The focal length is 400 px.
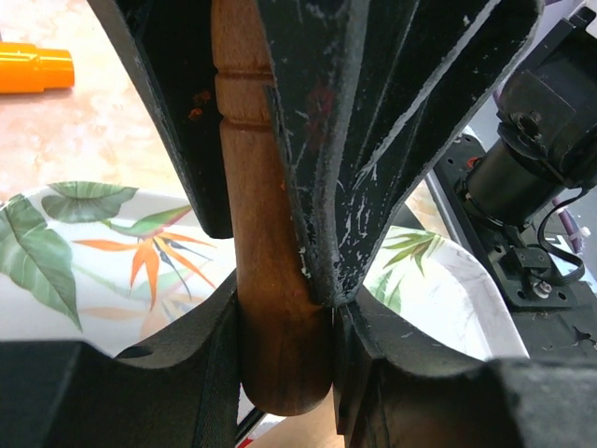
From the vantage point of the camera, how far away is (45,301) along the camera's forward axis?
193 millimetres

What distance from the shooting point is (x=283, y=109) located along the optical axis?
2.54 inches

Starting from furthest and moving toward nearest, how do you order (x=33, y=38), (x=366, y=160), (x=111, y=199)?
(x=33, y=38)
(x=111, y=199)
(x=366, y=160)

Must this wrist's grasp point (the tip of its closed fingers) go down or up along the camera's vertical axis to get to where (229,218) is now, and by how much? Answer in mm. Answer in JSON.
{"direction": "up", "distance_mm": 21}

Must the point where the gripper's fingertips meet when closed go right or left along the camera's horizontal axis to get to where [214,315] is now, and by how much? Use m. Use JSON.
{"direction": "left", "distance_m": 0.018}

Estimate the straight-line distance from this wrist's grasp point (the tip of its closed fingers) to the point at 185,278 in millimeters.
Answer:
99

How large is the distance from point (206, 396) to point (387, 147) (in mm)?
58

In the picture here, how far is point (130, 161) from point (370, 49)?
23.9 centimetres

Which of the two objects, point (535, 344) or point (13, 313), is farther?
point (535, 344)

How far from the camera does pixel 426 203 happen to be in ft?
1.143

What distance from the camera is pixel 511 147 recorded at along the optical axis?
0.304 meters

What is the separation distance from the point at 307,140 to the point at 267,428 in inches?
6.59

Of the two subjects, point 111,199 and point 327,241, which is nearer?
point 327,241

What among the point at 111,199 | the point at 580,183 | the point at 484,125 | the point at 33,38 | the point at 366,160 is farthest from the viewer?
the point at 484,125

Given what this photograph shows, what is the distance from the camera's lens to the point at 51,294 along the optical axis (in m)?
0.196

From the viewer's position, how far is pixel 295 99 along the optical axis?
61 mm

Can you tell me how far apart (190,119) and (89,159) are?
200 mm

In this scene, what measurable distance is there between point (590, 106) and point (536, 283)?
133 millimetres

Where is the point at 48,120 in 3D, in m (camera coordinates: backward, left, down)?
(-0.268, 0.169, -0.070)

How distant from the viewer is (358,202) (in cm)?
8.9

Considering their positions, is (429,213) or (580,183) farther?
(429,213)

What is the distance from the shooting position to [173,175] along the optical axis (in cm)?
27.7

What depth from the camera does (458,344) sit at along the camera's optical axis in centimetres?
25.9

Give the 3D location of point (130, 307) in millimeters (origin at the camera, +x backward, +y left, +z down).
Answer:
(-205, 87, 43)

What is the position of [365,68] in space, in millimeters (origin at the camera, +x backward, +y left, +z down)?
(-71, -12, -27)

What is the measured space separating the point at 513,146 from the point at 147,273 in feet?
0.869

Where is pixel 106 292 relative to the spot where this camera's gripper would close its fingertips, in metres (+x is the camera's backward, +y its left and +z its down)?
(-0.056, 0.097, 0.016)
